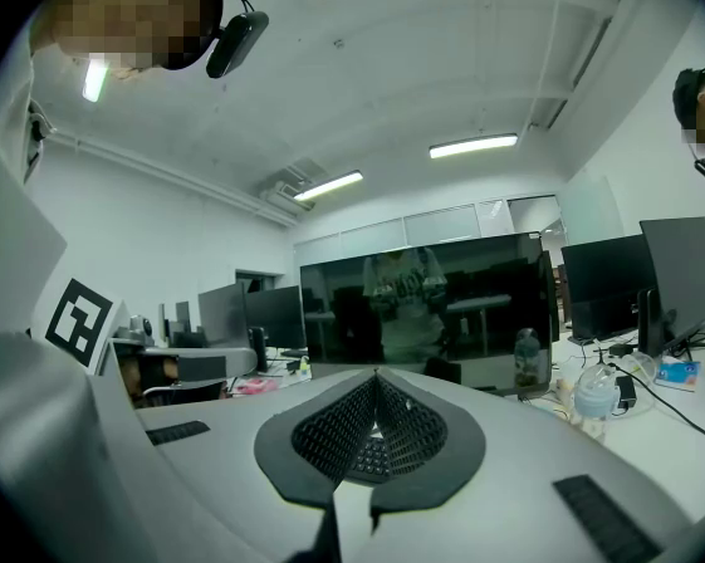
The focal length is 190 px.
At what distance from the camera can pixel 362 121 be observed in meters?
2.269

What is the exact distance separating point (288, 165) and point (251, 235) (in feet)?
4.819

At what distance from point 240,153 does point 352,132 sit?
72.18 inches

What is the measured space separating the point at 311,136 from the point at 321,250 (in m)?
2.033

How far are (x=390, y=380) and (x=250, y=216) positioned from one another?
13.457ft

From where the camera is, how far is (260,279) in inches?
147.24

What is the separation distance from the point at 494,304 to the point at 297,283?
3.922 metres

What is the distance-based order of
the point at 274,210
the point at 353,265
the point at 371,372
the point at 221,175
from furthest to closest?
1. the point at 274,210
2. the point at 221,175
3. the point at 353,265
4. the point at 371,372

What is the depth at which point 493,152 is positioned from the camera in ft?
7.428

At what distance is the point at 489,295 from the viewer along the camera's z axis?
334 mm

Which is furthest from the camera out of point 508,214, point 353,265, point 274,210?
point 274,210

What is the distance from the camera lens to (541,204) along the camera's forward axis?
2.019m

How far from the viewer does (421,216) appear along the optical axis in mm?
2861

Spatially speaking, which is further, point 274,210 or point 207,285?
point 274,210

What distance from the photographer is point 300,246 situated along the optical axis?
3.950 meters

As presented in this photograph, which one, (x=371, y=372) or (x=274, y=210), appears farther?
(x=274, y=210)

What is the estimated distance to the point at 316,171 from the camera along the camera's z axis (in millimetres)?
3357

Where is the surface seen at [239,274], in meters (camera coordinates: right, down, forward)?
(-2.075, -0.119, 3.262)

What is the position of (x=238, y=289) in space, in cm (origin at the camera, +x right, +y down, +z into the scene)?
(-46.2, 3.4, 71.7)

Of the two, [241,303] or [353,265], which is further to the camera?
[241,303]

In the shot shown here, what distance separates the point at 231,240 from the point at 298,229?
54.60 inches

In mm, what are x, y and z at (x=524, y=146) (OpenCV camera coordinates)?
(2845, -2314, 1999)

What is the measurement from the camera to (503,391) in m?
0.310
